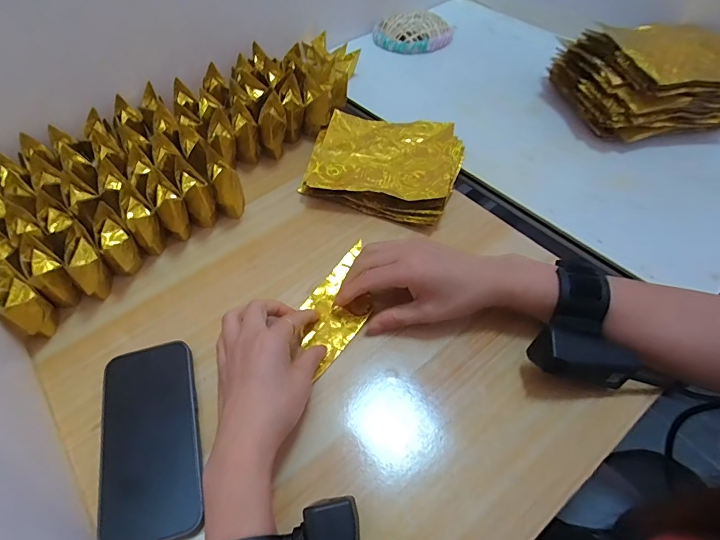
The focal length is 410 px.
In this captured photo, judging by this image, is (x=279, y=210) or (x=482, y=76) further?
(x=482, y=76)

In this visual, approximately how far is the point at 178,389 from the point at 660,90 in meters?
0.576

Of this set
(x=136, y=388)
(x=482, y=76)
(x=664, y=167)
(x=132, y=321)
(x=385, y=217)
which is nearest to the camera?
(x=136, y=388)

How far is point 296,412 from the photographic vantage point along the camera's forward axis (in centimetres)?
28.1

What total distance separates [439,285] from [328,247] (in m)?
0.142

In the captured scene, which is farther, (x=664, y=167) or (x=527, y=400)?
(x=664, y=167)

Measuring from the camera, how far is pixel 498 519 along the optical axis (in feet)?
0.943

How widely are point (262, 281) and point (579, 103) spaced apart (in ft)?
1.447

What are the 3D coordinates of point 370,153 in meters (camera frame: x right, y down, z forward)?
(0.011, -0.138, 0.487)

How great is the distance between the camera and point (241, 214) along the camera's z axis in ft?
1.484

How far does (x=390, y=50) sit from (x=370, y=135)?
253 millimetres

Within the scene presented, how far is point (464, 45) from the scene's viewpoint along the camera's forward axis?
68.5 centimetres

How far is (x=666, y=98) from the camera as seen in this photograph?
0.487 metres

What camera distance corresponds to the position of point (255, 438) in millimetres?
254

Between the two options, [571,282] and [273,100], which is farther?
[273,100]

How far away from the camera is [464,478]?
0.991ft

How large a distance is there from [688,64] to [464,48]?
0.296 metres

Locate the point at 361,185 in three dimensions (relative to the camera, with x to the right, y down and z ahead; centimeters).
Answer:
(0.0, -9.2, 44.4)

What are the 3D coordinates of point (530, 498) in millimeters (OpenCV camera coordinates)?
(116, 157, 297)

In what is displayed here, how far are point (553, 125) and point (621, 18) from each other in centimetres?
26.3

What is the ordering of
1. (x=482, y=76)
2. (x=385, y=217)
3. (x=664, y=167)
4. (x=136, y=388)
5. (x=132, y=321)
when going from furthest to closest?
(x=482, y=76)
(x=664, y=167)
(x=385, y=217)
(x=132, y=321)
(x=136, y=388)

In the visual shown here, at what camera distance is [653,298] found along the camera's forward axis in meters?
0.342

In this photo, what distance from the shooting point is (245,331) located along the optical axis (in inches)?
12.55
